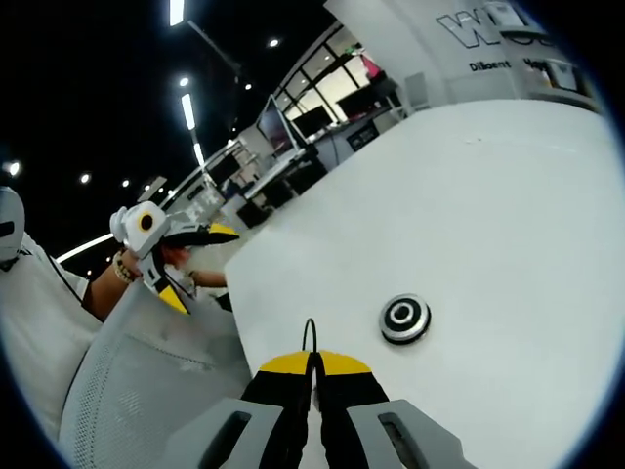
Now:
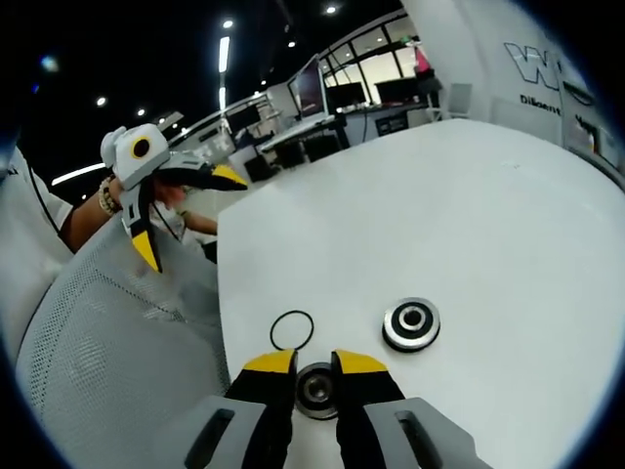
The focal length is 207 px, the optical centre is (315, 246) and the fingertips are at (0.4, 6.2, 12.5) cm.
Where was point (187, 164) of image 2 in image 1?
[185, 228]
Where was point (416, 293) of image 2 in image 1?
[403, 290]
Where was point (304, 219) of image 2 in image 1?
[301, 251]
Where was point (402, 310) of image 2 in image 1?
[392, 308]
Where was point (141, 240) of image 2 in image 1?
[167, 293]
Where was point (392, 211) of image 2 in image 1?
[374, 222]
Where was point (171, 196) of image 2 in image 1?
[178, 258]
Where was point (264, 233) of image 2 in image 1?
[269, 272]
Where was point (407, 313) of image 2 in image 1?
[397, 309]
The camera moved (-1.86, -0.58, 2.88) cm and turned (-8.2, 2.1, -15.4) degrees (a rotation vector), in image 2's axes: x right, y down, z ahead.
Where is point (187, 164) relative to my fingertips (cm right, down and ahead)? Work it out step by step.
Match in image 1: (185, 228)
Lens distortion: too large to triangulate
Depth by eye ≈ 20.5 cm
Right of the camera ≈ -15.8 cm
Down from the camera ≈ -10.1 cm
From the fingertips = (right, down, depth) - fingertips = (-15.8, -10.1, 20.5) - (0.4, 6.2, 12.5) = (-16.2, -16.3, 8.0) cm
Between the fingers? no
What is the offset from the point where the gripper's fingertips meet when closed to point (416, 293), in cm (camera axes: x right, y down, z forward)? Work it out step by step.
Match in image 1: (403, 290)
Lens distortion: too large to triangulate
Depth by eye ≈ 16.4 cm
Right of the camera ≈ 9.0 cm
Down from the camera ≈ 4.1 cm
From the fingertips = (right, down, depth) - fingertips = (9.0, 4.1, 16.4) - (0.4, 6.2, 12.5) = (8.6, -2.1, 3.9) cm
Between the fingers? no
